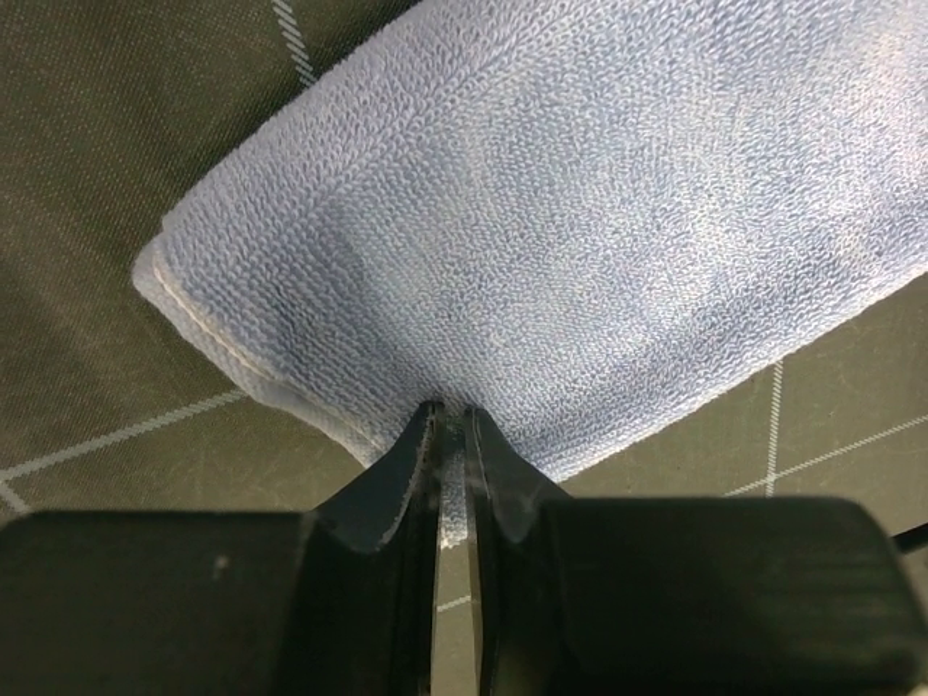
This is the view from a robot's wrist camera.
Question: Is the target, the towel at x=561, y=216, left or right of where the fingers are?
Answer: right

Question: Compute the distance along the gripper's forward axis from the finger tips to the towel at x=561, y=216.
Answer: approx. 0.8 inches

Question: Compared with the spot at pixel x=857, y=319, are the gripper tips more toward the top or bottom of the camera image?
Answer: bottom

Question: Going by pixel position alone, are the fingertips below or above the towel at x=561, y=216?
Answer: below

